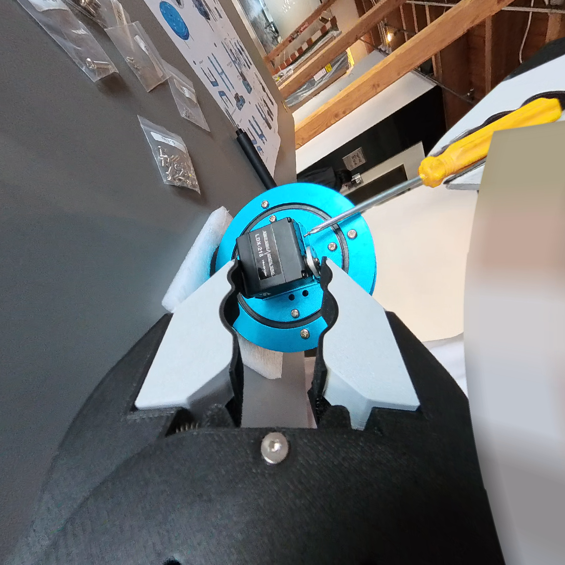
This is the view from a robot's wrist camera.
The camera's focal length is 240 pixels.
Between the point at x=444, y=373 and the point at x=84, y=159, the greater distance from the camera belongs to the point at x=84, y=159.
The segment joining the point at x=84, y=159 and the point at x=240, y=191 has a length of seventeen centimetres.
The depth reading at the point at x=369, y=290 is fourteen centimetres.
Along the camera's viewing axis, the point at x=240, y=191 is twenty-nine centimetres out.
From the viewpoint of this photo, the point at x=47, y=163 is twelve centimetres away.
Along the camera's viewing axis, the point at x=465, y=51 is three hundred seventy-seven centimetres out.
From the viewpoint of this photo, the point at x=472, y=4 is one hundred eighty-three centimetres away.
